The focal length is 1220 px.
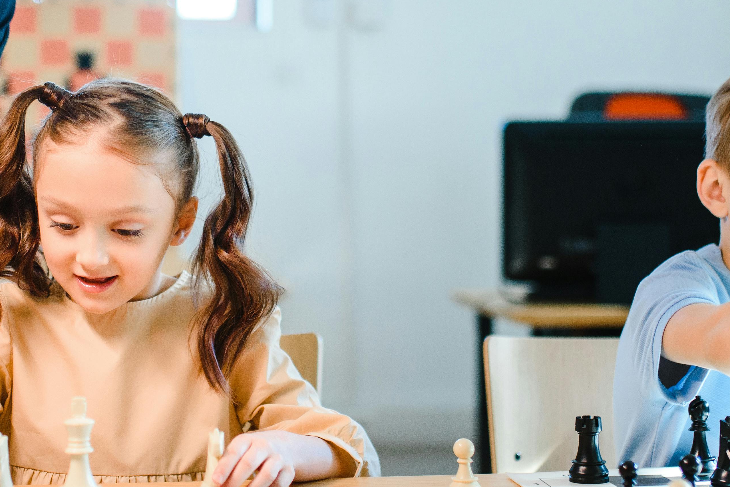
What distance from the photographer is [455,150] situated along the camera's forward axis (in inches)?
192

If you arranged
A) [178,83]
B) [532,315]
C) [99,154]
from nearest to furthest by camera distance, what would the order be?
[99,154] → [532,315] → [178,83]

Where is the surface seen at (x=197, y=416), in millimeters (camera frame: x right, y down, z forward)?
(-244, 250, 1783)

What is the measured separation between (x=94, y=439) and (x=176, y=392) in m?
0.13

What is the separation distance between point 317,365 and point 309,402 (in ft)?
1.18

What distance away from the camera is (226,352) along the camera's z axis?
1772mm

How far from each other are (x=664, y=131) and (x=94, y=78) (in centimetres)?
171

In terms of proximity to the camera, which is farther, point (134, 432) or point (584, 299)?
point (584, 299)

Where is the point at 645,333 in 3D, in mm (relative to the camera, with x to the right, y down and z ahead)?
(388, 124, 1730)

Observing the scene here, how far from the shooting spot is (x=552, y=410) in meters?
2.02

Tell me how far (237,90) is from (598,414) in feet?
9.89

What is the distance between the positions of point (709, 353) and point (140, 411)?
79cm

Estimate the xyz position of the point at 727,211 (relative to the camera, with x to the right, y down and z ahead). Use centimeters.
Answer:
(54, -5, 184)

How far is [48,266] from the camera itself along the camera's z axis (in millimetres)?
1785

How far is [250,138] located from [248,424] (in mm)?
3149

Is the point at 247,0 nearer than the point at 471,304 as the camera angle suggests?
No

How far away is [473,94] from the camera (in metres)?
4.88

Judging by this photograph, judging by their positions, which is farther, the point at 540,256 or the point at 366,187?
the point at 366,187

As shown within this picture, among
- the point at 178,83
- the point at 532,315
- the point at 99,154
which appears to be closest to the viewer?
the point at 99,154

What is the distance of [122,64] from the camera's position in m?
4.37

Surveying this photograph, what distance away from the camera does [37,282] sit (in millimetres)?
1791

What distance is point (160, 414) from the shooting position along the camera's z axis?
1772mm

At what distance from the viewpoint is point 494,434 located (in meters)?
2.04
